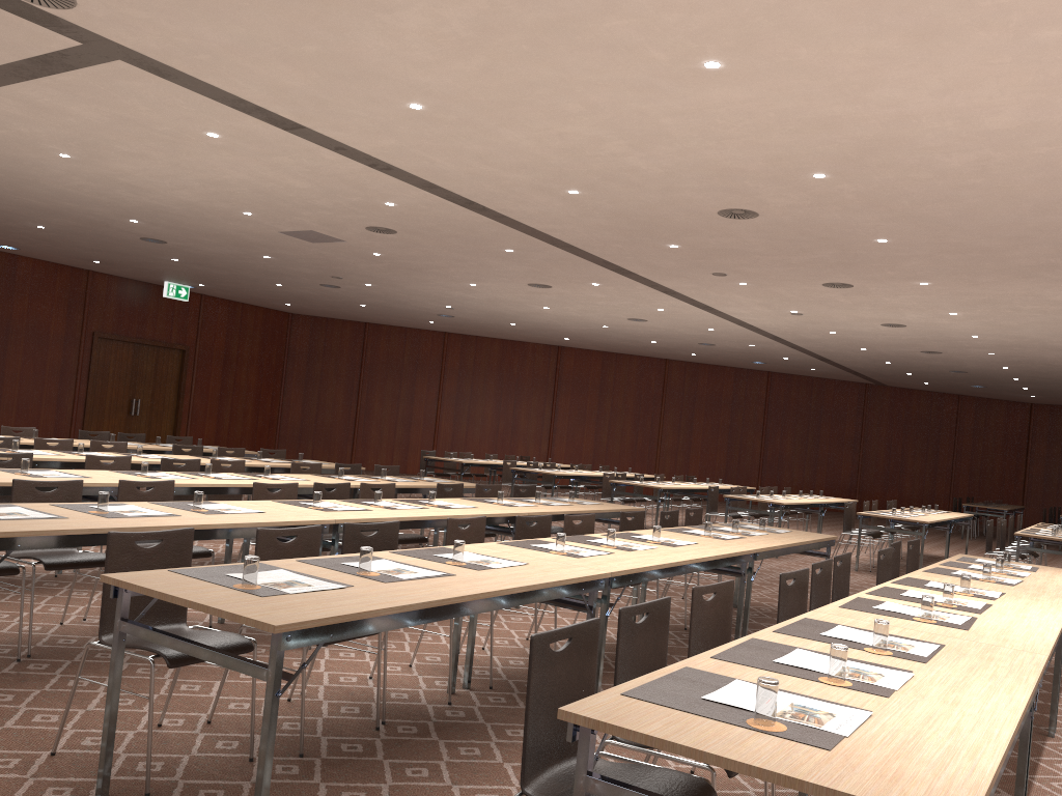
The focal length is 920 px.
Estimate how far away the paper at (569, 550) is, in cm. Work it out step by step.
Edge pixels: (532, 544), (607, 555)
Physical span ≈ 46.1 cm
Apparent span = √((607 − 532)² + (555 − 544)²) = 76 px
Distance from the camera = focal length × physical span ÷ apparent span = 920 × 46.1 ÷ 76 = 558.1 cm
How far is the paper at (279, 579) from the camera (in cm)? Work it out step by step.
Edge pixels: (227, 573), (345, 586)
Physical span ≈ 46.8 cm
Apparent span = √((345 − 227)² + (586 − 573)²) = 119 px
Distance from the camera = focal length × physical span ÷ apparent span = 920 × 46.8 ÷ 119 = 361.8 cm
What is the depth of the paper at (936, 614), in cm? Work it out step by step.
Edge pixels: (879, 603), (970, 620)
Physical span ≈ 44.8 cm
Apparent span = √((970 − 879)² + (620 − 603)²) = 93 px
Distance from the camera = focal length × physical span ÷ apparent span = 920 × 44.8 ÷ 93 = 443.2 cm
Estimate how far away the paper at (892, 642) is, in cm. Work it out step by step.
Edge pixels: (827, 630), (934, 651)
Physical span ≈ 43.4 cm
Apparent span = √((934 − 827)² + (651 − 630)²) = 109 px
Distance from the camera = focal length × physical span ÷ apparent span = 920 × 43.4 ÷ 109 = 366.3 cm
